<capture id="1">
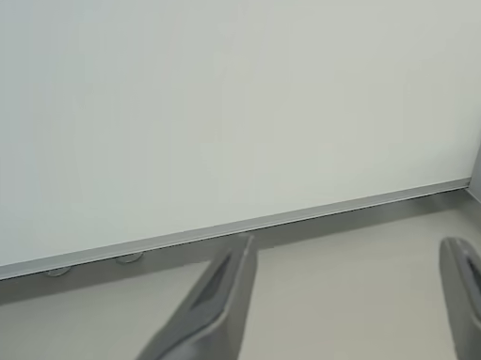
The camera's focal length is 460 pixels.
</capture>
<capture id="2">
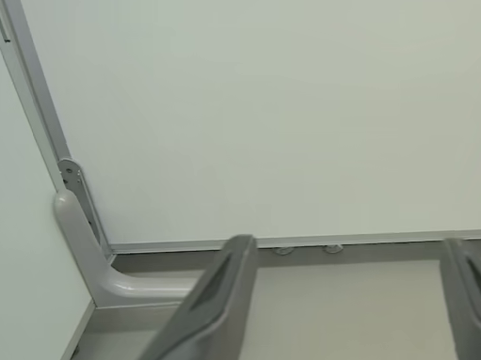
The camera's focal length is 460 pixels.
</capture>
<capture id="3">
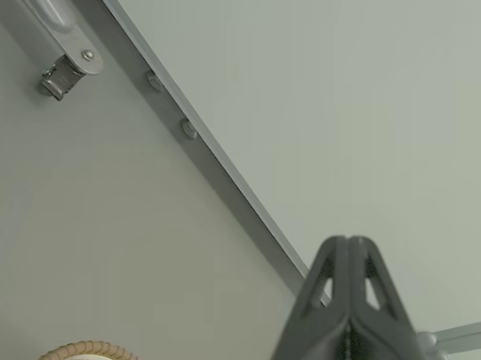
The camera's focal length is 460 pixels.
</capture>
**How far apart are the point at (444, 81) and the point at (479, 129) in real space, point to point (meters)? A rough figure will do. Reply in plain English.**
The Euclidean distance from the point at (444, 81) to the point at (479, 129) measures 0.09 meters.

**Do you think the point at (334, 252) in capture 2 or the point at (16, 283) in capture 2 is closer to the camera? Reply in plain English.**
Looking at the point at (334, 252) in capture 2 and the point at (16, 283) in capture 2, what sits nearer the lens is the point at (16, 283) in capture 2.

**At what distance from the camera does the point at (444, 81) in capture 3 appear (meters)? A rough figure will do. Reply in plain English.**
The camera sees the point at (444, 81) in capture 3 at a depth of 0.59 meters.

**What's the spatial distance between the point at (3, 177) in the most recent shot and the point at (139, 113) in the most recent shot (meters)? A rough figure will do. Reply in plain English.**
Going straight from the point at (3, 177) in the most recent shot to the point at (139, 113) in the most recent shot covers 0.25 meters.

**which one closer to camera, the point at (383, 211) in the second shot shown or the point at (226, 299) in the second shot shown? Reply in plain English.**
The point at (383, 211) in the second shot shown and the point at (226, 299) in the second shot shown differ in depth, and the closer of them is the point at (226, 299) in the second shot shown.

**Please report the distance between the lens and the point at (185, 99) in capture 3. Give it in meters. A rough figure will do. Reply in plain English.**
Looking through the camera, the point at (185, 99) in capture 3 is about 0.74 meters away.

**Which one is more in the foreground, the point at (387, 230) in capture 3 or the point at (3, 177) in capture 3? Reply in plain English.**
Between the point at (387, 230) in capture 3 and the point at (3, 177) in capture 3, the one that comes first in depth is the point at (3, 177) in capture 3.

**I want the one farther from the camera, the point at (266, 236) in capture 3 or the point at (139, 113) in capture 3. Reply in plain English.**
Between the point at (266, 236) in capture 3 and the point at (139, 113) in capture 3, the object deeper in the scene is the point at (266, 236) in capture 3.

